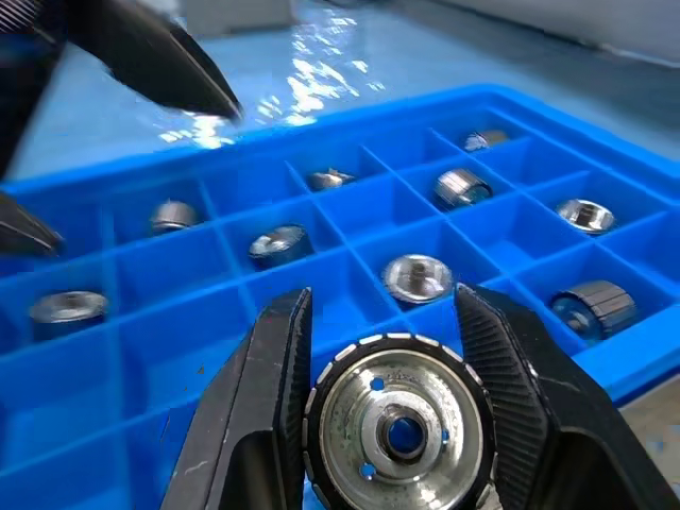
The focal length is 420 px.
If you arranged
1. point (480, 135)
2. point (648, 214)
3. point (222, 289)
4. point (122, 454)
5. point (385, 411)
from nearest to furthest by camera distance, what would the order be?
point (385, 411) → point (122, 454) → point (222, 289) → point (648, 214) → point (480, 135)

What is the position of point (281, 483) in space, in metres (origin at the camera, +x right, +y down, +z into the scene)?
(-0.008, 0.035, 0.064)

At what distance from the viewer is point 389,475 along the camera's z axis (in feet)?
0.251

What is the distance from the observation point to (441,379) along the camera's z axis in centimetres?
8.4

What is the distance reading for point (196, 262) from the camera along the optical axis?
0.222 m

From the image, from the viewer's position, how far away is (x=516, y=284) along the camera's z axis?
0.184 meters

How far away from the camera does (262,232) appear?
231mm

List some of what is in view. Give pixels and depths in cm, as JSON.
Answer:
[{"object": "metal roller", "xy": [397, 435], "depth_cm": 8.0}]

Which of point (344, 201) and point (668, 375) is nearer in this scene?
point (668, 375)

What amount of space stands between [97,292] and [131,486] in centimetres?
10.9

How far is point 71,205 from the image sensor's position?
0.230 m

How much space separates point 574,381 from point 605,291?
137 mm

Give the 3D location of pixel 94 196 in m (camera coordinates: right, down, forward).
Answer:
(-0.137, -0.035, 0.233)

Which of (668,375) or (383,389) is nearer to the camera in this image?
(383,389)

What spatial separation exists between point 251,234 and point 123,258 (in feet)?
0.214

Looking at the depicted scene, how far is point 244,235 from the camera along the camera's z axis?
22.8cm

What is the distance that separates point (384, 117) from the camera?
28.2 centimetres

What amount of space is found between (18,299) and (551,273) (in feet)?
0.832
